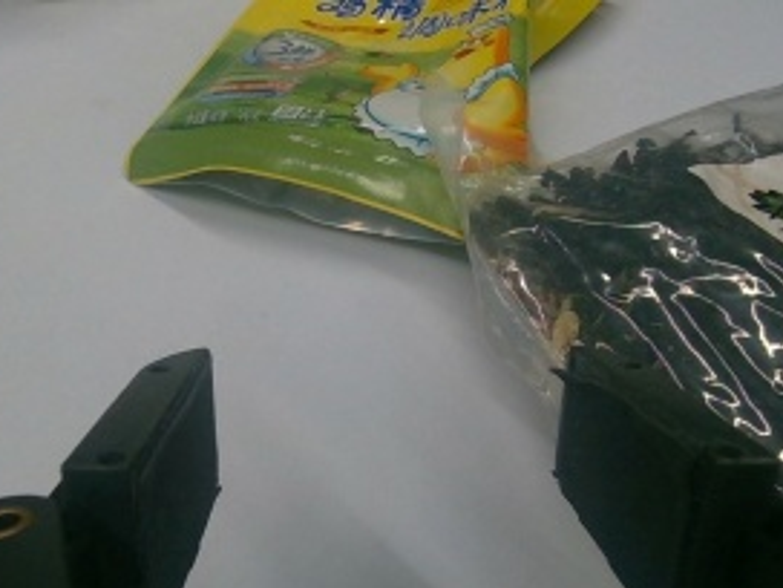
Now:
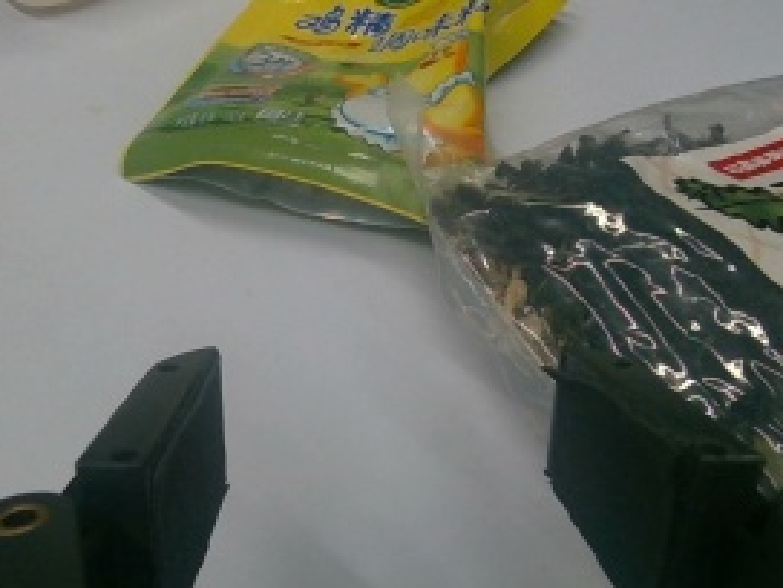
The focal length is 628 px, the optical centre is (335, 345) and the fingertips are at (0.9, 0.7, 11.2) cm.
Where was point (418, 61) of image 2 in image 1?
[453, 50]
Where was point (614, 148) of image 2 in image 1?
[678, 154]
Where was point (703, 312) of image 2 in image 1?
out of view
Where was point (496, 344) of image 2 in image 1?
[541, 381]
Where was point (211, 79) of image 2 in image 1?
[225, 70]
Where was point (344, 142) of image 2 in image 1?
[369, 145]
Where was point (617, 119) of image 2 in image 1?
[681, 119]
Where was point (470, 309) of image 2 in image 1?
[511, 340]
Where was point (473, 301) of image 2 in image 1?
[515, 331]
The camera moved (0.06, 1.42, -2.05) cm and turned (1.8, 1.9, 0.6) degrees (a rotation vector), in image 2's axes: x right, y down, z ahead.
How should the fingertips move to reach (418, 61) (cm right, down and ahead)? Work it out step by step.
In image 1: (453, 50)
Lens distortion: small
With the camera's turn undone = (453, 50) rotated by (-1.8, -1.9, -0.6) degrees = (427, 74)
Parallax in y = 74 - 61 = 13 px
Pixels from centre = 74 - 345 = -271 px
Depth = (focal length * move down - pixels from centre * move ahead) / parallax = (628 * 1.42 - (-271) * (-2.05)) / 13 = (891.76 - 555.55) / 13 = 336.21 / 13 = 25.9 cm
Right of the camera = (x - centre x) * depth / focal length = (418 - 335) * 25.9 / 628 = 3.4 cm
Down from the camera = (y - centre y) * depth / focal length = (61 - 345) * 25.9 / 628 = -11.7 cm
From the fingertips = (right, down, depth) - fingertips = (3.4, -11.7, 25.9) - (0.9, 0.7, 11.2) = (2.5, -12.4, 14.7) cm
Would closing now pinch that exact spot? no
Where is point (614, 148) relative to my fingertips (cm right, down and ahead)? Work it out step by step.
In image 1: (678, 154)
Lens distortion: small
With the camera's turn undone = (678, 154) rotated by (-1.8, -1.9, -0.6) degrees = (647, 175)
Parallax in x = 647 - 614 = 33 px
Pixels from centre = 647 - 335 = 312 px
Depth = (focal length * move right - pixels from centre * move ahead) / parallax = (628 * 0.06 - 312 * (-2.05)) / 33 = (37.68 - (-639.6)) / 33 = 677.28 / 33 = 20.5 cm
Right of the camera = (x - centre x) * depth / focal length = (614 - 335) * 20.5 / 628 = 9.1 cm
Down from the camera = (y - centre y) * depth / focal length = (148 - 345) * 20.5 / 628 = -6.4 cm
From the fingertips = (right, down, depth) - fingertips = (9.1, -6.4, 20.5) - (0.9, 0.7, 11.2) = (8.2, -7.1, 9.3) cm
Would closing now pinch that exact spot? no
